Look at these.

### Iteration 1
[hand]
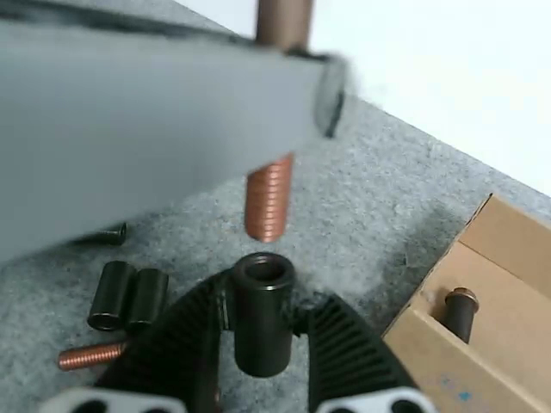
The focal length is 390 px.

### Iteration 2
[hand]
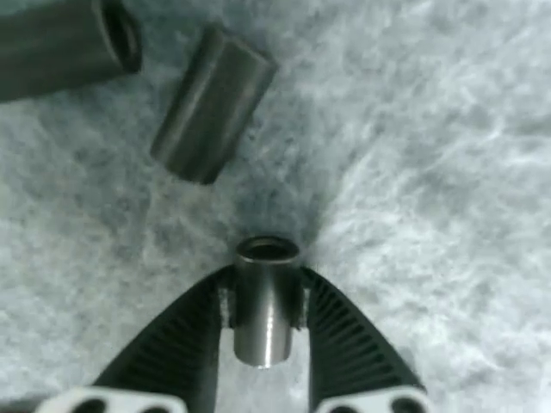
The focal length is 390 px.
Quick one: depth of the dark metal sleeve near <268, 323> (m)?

It's roughly 0.109 m from the lens.

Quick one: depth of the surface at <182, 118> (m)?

The depth is 0.095 m.

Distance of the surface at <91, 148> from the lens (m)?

0.106 m.

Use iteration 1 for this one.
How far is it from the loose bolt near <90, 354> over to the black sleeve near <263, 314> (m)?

Around 0.124 m.

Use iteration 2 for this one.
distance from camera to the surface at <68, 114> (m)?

I'd say 0.102 m.

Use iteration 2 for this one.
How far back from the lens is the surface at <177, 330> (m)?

0.094 m, roughly.

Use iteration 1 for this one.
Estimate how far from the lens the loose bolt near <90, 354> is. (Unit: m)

It's 0.186 m away.

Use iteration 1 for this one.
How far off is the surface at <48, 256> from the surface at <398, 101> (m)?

~0.393 m

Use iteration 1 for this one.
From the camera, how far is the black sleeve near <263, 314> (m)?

It's roughly 0.108 m from the lens.

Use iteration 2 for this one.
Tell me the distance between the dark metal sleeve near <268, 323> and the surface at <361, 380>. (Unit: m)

About 0.033 m apart.

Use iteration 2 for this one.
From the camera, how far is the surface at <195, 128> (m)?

Maybe 0.095 m.

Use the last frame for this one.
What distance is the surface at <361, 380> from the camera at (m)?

Its depth is about 0.084 m.

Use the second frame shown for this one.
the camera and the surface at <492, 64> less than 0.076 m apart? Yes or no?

No

